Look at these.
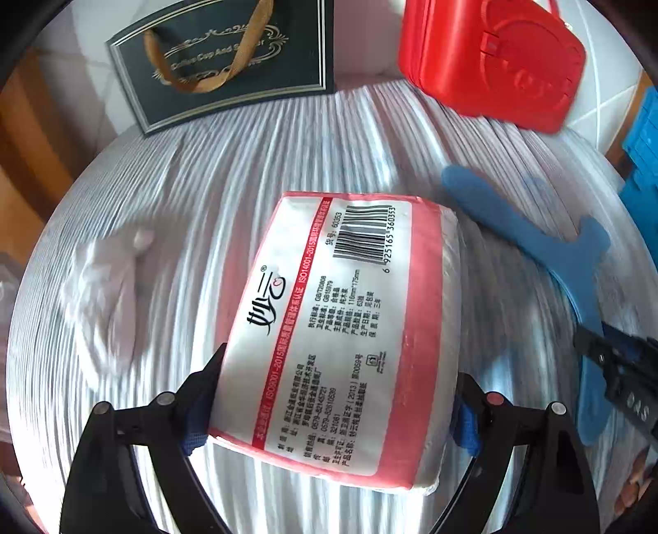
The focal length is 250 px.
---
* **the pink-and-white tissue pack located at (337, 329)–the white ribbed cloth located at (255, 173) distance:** 16.7 cm
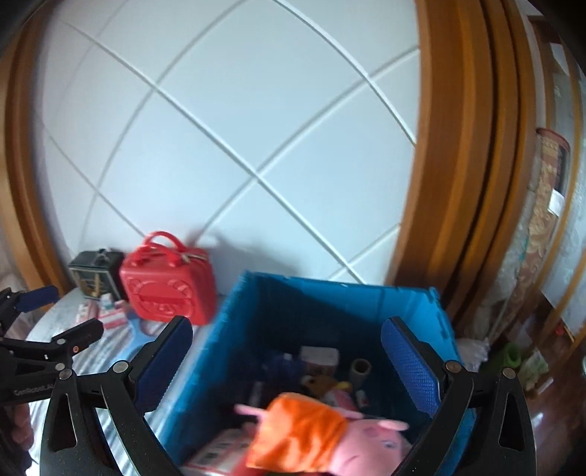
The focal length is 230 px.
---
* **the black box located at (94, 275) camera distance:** 61.9 cm
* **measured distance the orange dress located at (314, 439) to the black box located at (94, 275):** 89.8 cm
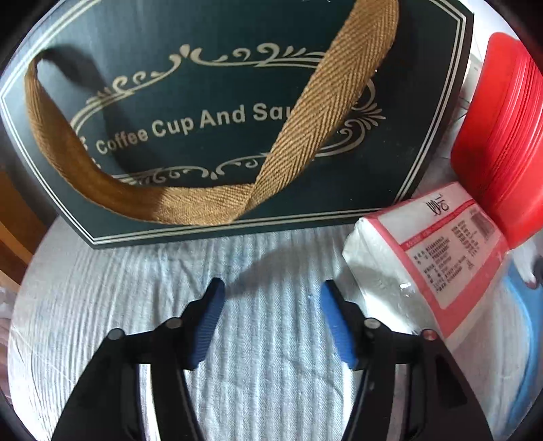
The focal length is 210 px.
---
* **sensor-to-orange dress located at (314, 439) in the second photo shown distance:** 17.0 cm
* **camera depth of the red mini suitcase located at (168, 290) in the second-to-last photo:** 57.4 cm
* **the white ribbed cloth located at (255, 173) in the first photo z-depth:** 19.6 cm
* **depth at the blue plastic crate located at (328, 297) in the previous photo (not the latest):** 45.6 cm
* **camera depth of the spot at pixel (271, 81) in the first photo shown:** 23.0 cm
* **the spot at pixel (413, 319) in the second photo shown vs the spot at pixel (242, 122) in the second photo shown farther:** The spot at pixel (242, 122) in the second photo shown
